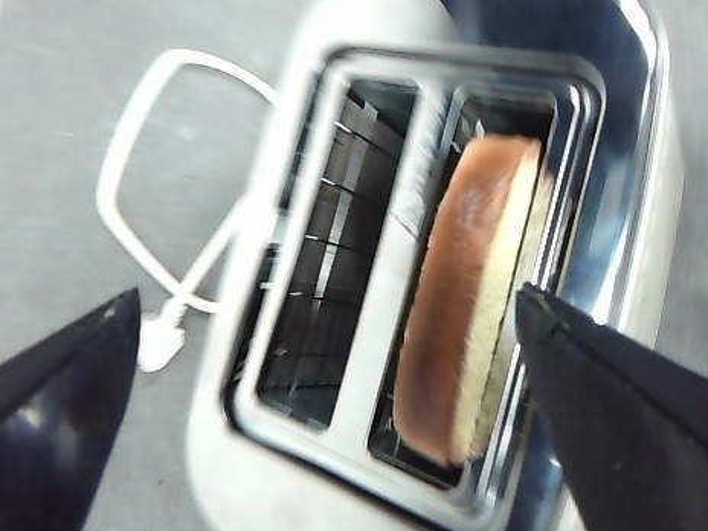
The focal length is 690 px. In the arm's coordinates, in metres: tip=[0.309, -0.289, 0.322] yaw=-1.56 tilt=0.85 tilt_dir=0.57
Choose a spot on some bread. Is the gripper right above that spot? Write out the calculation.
Bread: at (470, 290)
Spot straight below the gripper: (624, 370)
Error right in the picture ≈ -0.011 m
Error up in the picture ≈ 0.018 m
Picture right, in the arm's axes = (cos(yaw), sin(yaw)) = (cos(-1.56), sin(-1.56)) = (0.011, -1.000)
Picture up, in the arm's axes = (-sin(yaw), cos(yaw)) = (1.000, 0.011)
Move = error right · picture right + error up · picture up = -0.011 · (0.011, -1.000) + 0.018 · (1.000, 0.011) = (0.018, 0.011) m
New position = tip + move = (0.309, -0.289) + (0.018, 0.011) = (0.327, -0.278) m
Distance to move = √(0.018² + 0.011²) = 0.021 m
Lined up (within 0.02 m)? 0.021 ≥ 0.02, so no
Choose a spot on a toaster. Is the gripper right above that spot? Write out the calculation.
Toaster: at (289, 214)
Spot straight below the gripper: (624, 370)
Error right in the picture ≈ -0.093 m
Error up in the picture ≈ 0.060 m
Picture right, in the arm's axes = (cos(yaw), sin(yaw)) = (cos(-1.56), sin(-1.56)) = (0.011, -1.000)
Picture up, in the arm's axes = (-sin(yaw), cos(yaw)) = (1.000, 0.011)
Move = error right · picture right + error up · picture up = -0.093 · (0.011, -1.000) + 0.060 · (1.000, 0.011) = (0.059, 0.094) m
New position = tip + move = (0.309, -0.289) + (0.059, 0.094) = (0.368, -0.195) m
Distance to move = √(0.059² + 0.094²) = 0.111 m
Lined up (within 0.02 m)? 0.111 ≥ 0.02, so no
